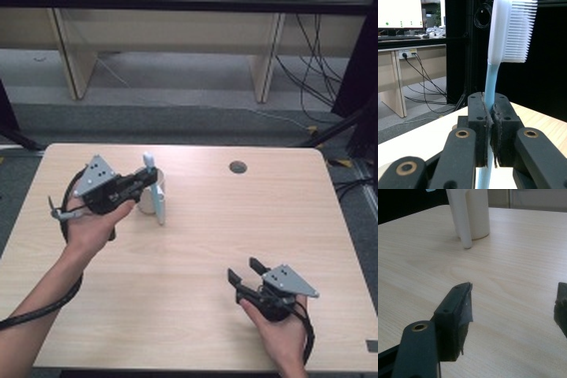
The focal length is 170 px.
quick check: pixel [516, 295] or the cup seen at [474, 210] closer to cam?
Pixel [516, 295] sits closer.
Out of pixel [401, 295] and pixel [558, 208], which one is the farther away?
That would be pixel [558, 208].
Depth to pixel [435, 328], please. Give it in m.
Roughly 0.069m from the viewpoint.
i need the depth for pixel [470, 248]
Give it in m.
Roughly 0.311m from the viewpoint.
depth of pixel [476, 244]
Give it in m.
Approximately 0.319m.
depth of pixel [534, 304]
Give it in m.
Roughly 0.175m from the viewpoint.
